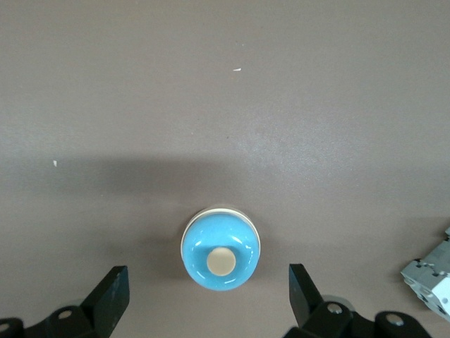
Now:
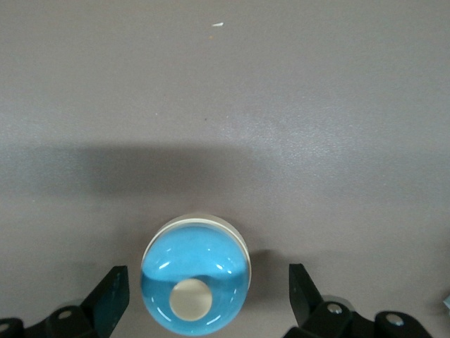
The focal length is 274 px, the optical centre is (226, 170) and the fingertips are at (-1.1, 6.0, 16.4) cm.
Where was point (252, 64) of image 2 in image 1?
[262, 98]
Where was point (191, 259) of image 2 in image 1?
[220, 236]
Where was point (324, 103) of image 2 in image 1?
[313, 126]
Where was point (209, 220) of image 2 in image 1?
[230, 210]
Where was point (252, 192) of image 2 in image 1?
[261, 190]
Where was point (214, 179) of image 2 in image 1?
[233, 181]
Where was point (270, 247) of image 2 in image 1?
[274, 231]
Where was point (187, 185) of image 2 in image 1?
[214, 185]
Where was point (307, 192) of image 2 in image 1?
[300, 191]
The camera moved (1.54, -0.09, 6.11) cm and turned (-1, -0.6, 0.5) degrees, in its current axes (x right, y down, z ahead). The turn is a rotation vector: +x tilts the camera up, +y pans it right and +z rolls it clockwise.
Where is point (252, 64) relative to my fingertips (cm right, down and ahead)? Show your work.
Match in image 1: (262, 98)
Lens distortion: small
With the camera's turn undone = (262, 98) rotated by (1, 0.6, -0.5) degrees = (264, 92)
Shift in y = 92 − 64 = 28 px
Pixels from centre = 92 − 170 = -78 px
Depth = (focal length × move down − pixels from centre × move ahead) / shift = (274 × (-0.09) − (-78) × 6.11) / 28 = (-24.66 − (-476.58)) / 28 = 451.92 / 28 = 16.1 cm
Right of the camera = (x − centre x) × depth / focal length = (252 − 226) × 16.1 / 274 = 1.5 cm
Down from the camera = (y − centre y) × depth / focal length = (64 − 170) × 16.1 / 274 = -6.2 cm
From the fingertips = (right, down, depth) − fingertips = (1.5, -6.2, 16.1) − (-1.1, 6.0, 16.4) = (2.6, -12.2, -0.3) cm
Between the fingers? no
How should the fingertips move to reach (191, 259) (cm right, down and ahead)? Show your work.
Match in image 1: (220, 236)
Lens distortion: small
With the camera's turn undone = (220, 236) rotated by (1, 0.6, -0.5) degrees = (223, 231)
Shift in x = 223 − 191 = 32 px
Pixels from centre = 223 − 226 = -3 px
Depth = (focal length × move right − pixels from centre × move ahead) / shift = (274 × 1.54 − (-3) × 6.11) / 32 = (421.96 − (-18.33)) / 32 = 440.29 / 32 = 13.8 cm
Right of the camera = (x − centre x) × depth / focal length = (191 − 226) × 13.8 / 274 = -1.8 cm
Down from the camera = (y − centre y) × depth / focal length = (259 − 170) × 13.8 / 274 = 4.5 cm
From the fingertips = (right, down, depth) − fingertips = (-1.8, 4.5, 13.8) − (-1.1, 6.0, 16.4) = (-0.7, -1.5, -2.6) cm
Between the fingers? maybe
